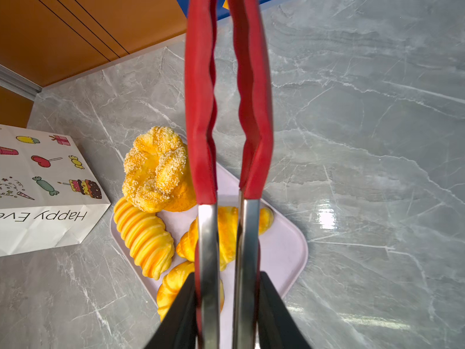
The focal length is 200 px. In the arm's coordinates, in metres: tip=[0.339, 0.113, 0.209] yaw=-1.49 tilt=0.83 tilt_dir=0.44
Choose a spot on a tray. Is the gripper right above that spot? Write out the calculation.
Tray: pixel (283, 240)
Where the gripper would land: (229, 282)
Offset right in the image ≈ 0.006 m
Offset up in the image ≈ 0.014 m
Image right, in the arm's axes = (cos(yaw), sin(yaw)) = (cos(-1.49), sin(-1.49)) = (0.081, -0.997)
Image up, in the arm's axes = (-sin(yaw), cos(yaw)) = (0.997, 0.081)
Move = offset right * image right + offset up * image up = 0.006 * (0.081, -0.997) + 0.014 * (0.997, 0.081) = (0.014, -0.005) m
Goal = tip + move = (0.339, 0.113) + (0.014, -0.005) = (0.353, 0.108) m
Length of the move = sqrt(0.014^2 + (-0.005)^2) = 0.015 m
Lined up (within 0.02 m)? 0.015 < 0.02, so yes
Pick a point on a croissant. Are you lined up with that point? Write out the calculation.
Croissant: pixel (149, 242)
Where the gripper would land: (229, 282)
Offset right in the image ≈ -0.188 m
Offset up in the image ≈ 0.009 m
Image right, in the arm's axes = (cos(yaw), sin(yaw)) = (cos(-1.49), sin(-1.49)) = (0.081, -0.997)
Image up, in the arm's axes = (-sin(yaw), cos(yaw)) = (0.997, 0.081)
Move = offset right * image right + offset up * image up = -0.188 * (0.081, -0.997) + 0.009 * (0.997, 0.081) = (-0.006, 0.188) m
Goal = tip + move = (0.339, 0.113) + (-0.006, 0.188) = (0.333, 0.301) m
Length of the move = sqrt((-0.006)^2 + 0.188^2) = 0.188 m
Lined up (within 0.02 m)? 0.188 >= 0.02, so no
